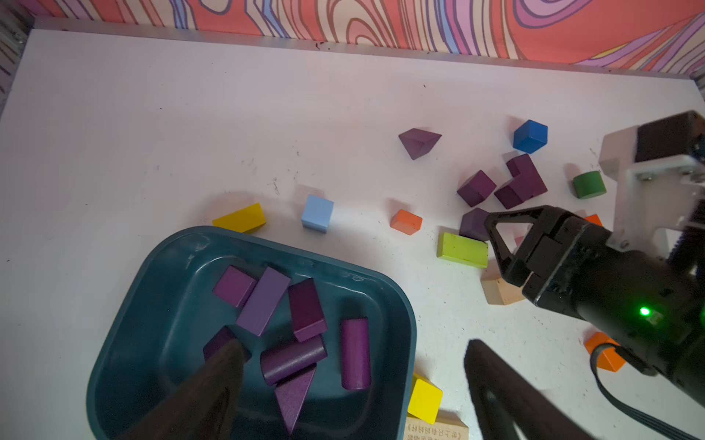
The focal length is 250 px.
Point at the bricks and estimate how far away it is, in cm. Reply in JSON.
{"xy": [307, 308], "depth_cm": 24.3}
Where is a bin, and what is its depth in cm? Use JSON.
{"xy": [171, 323], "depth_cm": 24.5}
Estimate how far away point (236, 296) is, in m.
0.24
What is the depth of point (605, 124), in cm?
42.0
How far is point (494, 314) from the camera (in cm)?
30.4
